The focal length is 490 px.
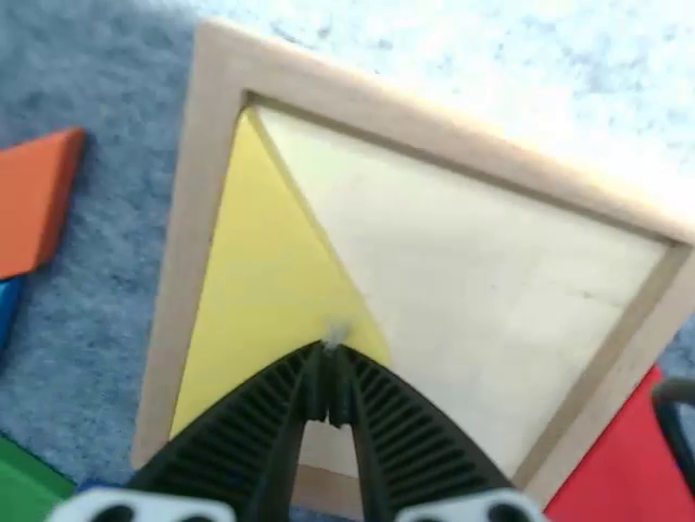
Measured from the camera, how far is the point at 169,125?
100mm

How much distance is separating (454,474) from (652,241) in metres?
0.066

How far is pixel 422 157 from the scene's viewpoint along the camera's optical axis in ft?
0.322

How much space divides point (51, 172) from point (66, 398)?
2.70 inches

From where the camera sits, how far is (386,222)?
0.347 ft

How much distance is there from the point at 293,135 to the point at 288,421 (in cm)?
5.6

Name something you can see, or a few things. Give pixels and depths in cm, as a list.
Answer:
- square wooden tray (434, 114): 9.3 cm
- yellow triangle (273, 295): 11.5 cm

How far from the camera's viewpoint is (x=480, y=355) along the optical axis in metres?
0.123

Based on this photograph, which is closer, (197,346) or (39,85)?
(39,85)

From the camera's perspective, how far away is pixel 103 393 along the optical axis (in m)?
0.134

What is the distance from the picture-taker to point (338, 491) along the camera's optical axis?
0.145 m

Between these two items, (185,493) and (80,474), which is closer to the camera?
(185,493)

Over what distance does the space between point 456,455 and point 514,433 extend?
55mm

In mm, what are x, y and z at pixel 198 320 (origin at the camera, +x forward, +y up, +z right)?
(117, -14, -39)

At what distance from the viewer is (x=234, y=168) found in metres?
0.099

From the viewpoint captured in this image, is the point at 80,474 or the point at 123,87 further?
the point at 80,474

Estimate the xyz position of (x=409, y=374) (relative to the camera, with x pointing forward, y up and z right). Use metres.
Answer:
(0.126, -0.029, 0.013)

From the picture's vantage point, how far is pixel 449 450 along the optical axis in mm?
87
